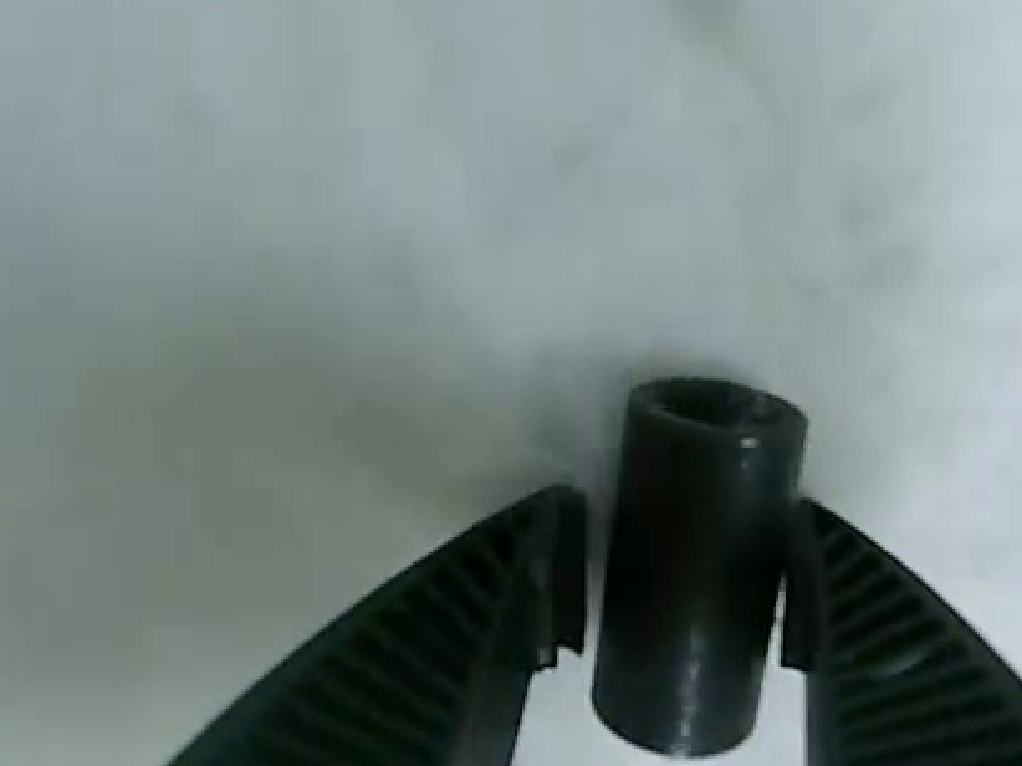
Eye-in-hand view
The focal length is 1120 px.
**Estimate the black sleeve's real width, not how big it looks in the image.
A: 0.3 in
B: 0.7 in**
B

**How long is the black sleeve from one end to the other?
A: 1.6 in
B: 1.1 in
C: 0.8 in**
A

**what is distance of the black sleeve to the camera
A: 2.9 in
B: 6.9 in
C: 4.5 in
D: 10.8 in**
C

